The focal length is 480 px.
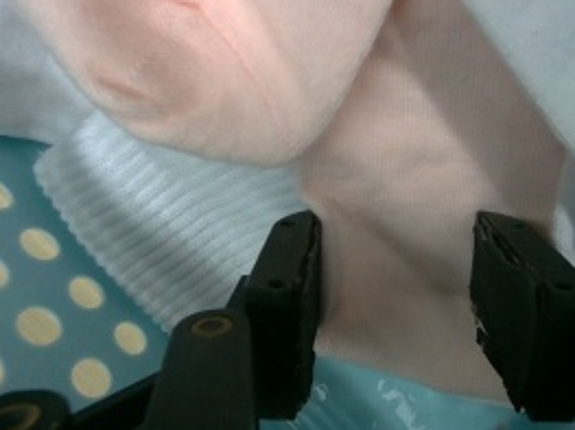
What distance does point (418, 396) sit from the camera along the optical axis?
5.32 inches

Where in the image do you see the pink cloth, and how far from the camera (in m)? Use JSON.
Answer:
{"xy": [407, 177], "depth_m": 0.085}

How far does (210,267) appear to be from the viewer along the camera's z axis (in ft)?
0.409

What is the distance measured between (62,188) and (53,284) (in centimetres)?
2.3

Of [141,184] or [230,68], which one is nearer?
[230,68]

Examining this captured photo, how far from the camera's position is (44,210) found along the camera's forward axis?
0.411 ft

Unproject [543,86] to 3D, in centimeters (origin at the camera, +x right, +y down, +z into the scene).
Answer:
(4.0, -2.0, 6.9)

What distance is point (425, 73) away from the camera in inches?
3.03

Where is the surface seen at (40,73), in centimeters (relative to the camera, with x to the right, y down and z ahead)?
(-5.4, -3.2, 11.5)

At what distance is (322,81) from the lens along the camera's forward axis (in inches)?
3.18

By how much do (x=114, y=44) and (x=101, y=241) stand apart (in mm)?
52

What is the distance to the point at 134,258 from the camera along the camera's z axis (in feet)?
0.405

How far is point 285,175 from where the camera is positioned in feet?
0.305

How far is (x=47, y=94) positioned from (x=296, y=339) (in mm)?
85

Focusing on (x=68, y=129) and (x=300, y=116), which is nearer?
(x=300, y=116)

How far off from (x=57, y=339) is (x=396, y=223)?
0.247 feet

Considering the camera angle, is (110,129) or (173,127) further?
(110,129)

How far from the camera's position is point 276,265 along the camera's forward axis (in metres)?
0.079
